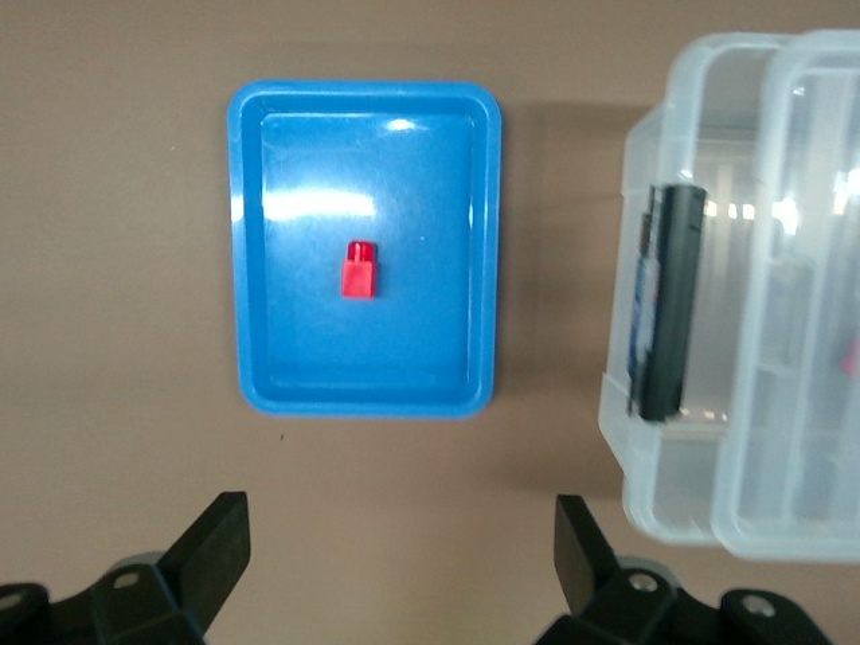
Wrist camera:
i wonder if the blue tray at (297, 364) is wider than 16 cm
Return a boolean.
True

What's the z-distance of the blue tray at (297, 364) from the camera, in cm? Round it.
~56 cm

